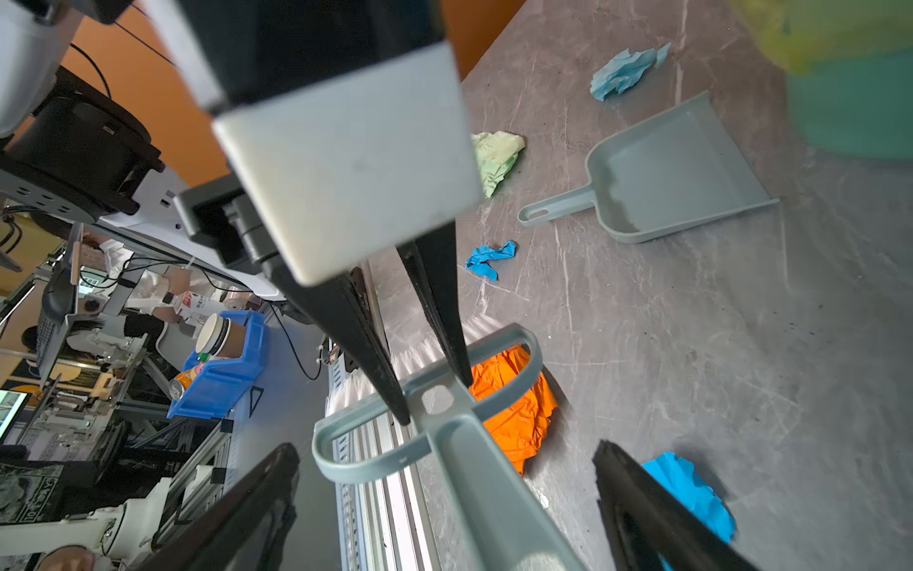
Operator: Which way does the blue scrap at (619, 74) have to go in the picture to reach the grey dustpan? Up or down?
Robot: down
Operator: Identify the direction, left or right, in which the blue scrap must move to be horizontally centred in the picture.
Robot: left
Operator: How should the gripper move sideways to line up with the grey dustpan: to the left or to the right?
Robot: right
